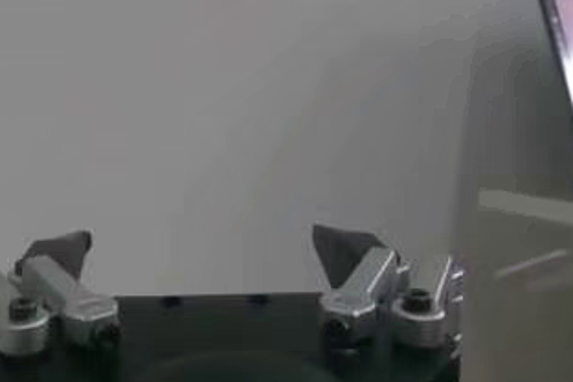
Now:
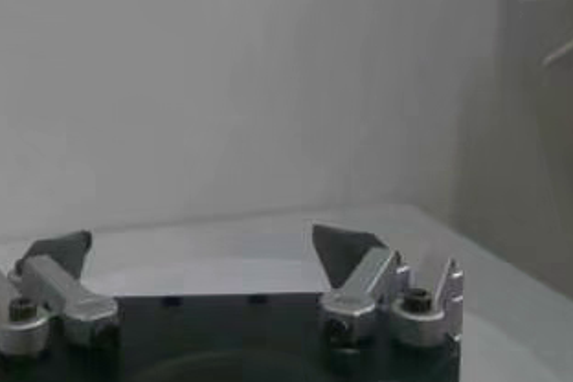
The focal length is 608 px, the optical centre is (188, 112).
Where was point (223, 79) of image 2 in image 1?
[169, 230]
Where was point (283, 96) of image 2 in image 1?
[229, 259]
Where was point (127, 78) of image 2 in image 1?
[69, 209]
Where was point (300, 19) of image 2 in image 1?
[259, 182]
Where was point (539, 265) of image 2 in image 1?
out of view
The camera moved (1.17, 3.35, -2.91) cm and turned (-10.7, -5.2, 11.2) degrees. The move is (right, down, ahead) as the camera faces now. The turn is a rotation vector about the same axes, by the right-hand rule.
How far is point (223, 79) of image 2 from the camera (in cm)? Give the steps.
Same point in image 1: (169, 230)
Lens distortion: small
Corrected for the turn = (169, 230) rotated by (10.7, 5.2, -11.2) degrees = (236, 112)
Shift in y = 112 − 79 = 33 px
Pixels from centre = 112 − 112 = 0 px
Depth = (focal length × move down − pixels from centre × move ahead) ÷ shift = (608 × 3.35 − 0 × (-2.91)) ÷ 33 = (2036.8 − 0) ÷ 33 = 2036.8 ÷ 33 = 61.7 cm
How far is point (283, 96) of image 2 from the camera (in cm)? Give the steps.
Same point in image 1: (229, 259)
Lens distortion: small
Corrected for the turn = (229, 259) rotated by (10.7, 5.2, -11.2) degrees = (300, 129)
Shift in y = 129 − 96 = 33 px
Pixels from centre = 129 − 112 = 17 px
Depth = (focal length × move down − pixels from centre × move ahead) ÷ shift = (608 × 3.35 − 17 × (-2.91)) ÷ 33 = (2036.8 − (-49.47)) ÷ 33 = 2086.27 ÷ 33 = 63.2 cm
